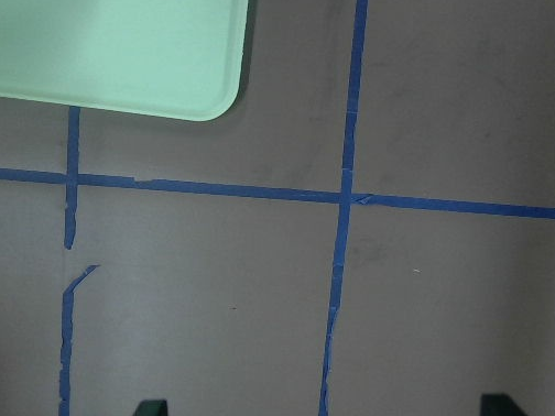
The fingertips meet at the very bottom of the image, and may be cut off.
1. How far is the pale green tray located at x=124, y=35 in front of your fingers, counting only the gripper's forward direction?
29.7cm.
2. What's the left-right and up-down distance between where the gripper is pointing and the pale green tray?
15.0cm left, 19.1cm up.
